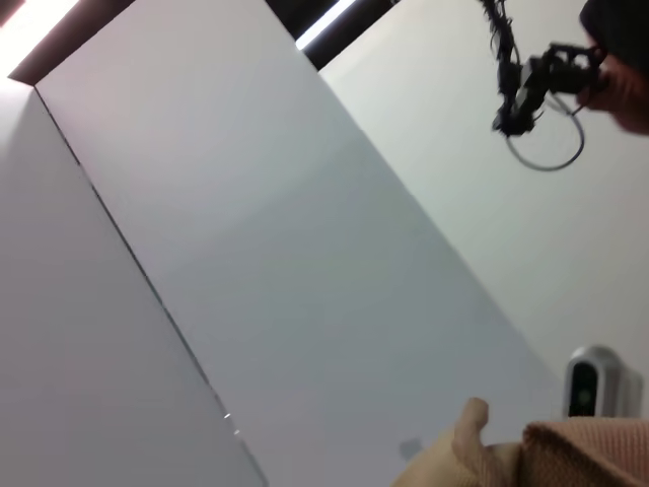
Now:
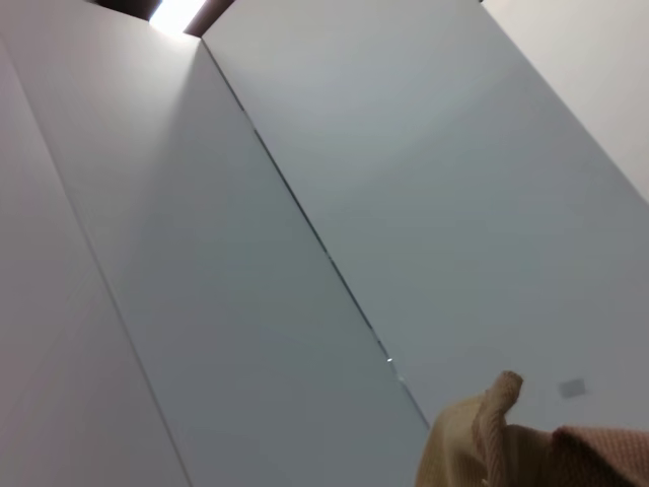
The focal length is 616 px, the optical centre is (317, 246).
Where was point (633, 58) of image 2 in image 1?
[453, 133]
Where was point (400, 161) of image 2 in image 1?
[248, 226]
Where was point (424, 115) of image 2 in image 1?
[272, 181]
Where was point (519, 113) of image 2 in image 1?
[360, 185]
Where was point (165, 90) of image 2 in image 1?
out of view
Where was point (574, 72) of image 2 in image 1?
[404, 143]
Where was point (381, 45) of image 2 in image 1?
[229, 110]
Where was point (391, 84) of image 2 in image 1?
[240, 149]
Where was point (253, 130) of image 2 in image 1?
[91, 186]
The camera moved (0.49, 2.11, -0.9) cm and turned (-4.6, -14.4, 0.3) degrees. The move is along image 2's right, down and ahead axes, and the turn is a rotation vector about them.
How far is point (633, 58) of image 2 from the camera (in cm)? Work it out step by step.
Same point in image 1: (453, 133)
Lens distortion: small
With the camera's turn undone = (453, 133) rotated by (4.6, 14.4, -0.3) degrees = (633, 66)
Parallax in y = 66 - 58 = 8 px, too small to triangulate
Depth by eye ~ 179.5 cm
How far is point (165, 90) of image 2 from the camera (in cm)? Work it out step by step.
Same point in image 1: out of view, so can't triangulate
Depth by eye ~ 100.2 cm
